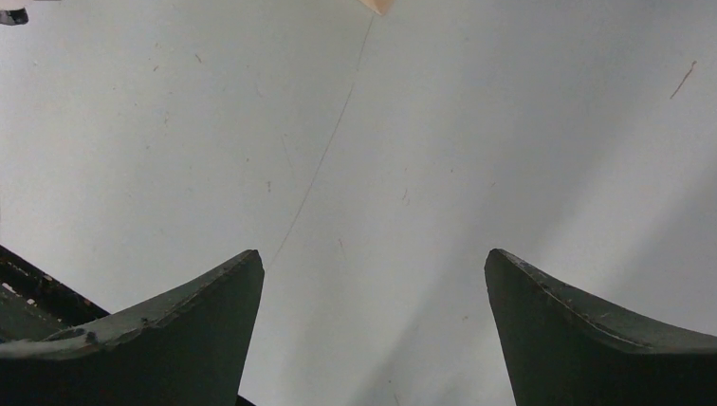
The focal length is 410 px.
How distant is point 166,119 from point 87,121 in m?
0.074

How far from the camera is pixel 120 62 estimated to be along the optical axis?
13.00 inches

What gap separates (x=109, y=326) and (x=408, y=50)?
0.841 ft

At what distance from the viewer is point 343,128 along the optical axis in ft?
0.994

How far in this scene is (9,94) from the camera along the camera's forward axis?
0.357 meters

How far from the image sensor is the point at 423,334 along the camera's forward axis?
31.8 centimetres

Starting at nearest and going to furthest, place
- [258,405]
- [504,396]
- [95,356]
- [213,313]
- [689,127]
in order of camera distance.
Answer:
[95,356], [213,313], [689,127], [504,396], [258,405]

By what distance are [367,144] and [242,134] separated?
9.9 cm

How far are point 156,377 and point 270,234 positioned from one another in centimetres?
25.3

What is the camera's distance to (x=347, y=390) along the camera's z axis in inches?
13.43

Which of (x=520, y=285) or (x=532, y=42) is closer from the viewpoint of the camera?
(x=520, y=285)

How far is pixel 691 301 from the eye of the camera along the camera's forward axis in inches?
10.74

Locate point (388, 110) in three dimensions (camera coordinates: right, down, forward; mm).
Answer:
(22, -66, 294)

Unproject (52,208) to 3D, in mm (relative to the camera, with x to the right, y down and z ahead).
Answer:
(-271, 5, 369)

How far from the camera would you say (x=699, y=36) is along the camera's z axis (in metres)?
0.246

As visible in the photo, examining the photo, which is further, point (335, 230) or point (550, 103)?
point (335, 230)

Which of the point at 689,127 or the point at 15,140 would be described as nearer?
the point at 689,127

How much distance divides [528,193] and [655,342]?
0.768 ft

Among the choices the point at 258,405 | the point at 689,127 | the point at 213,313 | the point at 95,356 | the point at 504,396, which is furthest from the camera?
the point at 258,405

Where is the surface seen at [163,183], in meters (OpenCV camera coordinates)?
(-0.160, -0.016, 0.342)

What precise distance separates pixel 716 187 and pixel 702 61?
8.2cm

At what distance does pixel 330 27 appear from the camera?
0.960ft

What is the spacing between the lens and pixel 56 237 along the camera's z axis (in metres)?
0.374
